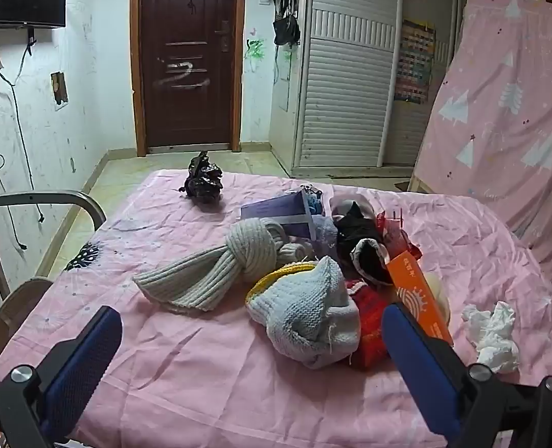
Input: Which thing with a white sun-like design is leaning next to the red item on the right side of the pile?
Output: An orange box or packet
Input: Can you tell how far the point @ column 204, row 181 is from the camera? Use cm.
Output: Approximately 37.7 centimeters.
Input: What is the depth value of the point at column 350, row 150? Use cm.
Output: Approximately 231.0 centimeters.
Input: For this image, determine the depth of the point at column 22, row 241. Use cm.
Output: Approximately 100.0 centimeters.
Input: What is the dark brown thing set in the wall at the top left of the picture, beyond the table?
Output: A closed door
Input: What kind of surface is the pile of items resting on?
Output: The items are resting on a surface covered with a pink cloth.
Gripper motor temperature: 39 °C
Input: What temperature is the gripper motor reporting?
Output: The gripper motor is reporting 39 °C.
